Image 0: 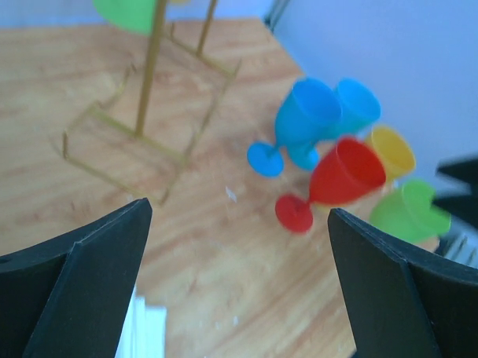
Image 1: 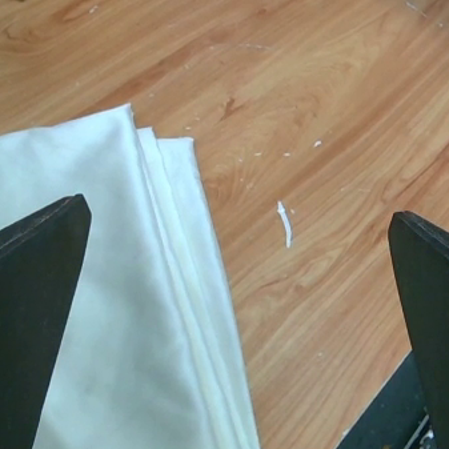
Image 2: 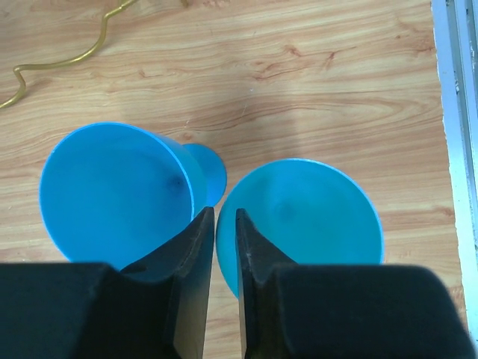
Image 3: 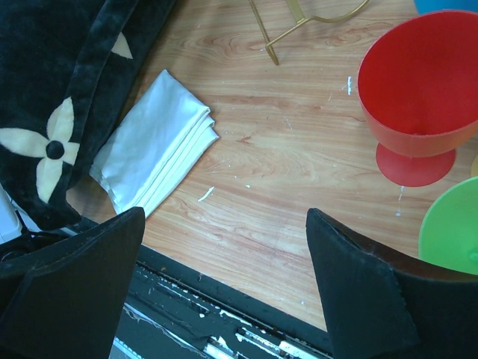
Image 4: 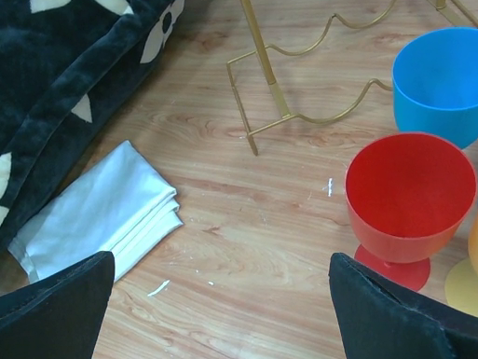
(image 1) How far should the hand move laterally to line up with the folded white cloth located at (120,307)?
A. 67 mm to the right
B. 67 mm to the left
B.
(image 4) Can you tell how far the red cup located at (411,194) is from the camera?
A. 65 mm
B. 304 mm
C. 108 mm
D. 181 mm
B.
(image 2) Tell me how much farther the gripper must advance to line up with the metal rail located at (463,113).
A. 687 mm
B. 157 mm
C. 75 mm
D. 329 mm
B.
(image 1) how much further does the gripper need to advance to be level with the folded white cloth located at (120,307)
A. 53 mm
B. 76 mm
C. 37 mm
C.
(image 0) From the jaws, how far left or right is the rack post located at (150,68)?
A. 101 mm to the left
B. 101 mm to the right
A.
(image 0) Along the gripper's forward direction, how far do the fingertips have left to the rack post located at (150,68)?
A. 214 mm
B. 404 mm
A.
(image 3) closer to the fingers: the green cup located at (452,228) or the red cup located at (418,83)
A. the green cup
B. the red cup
A.
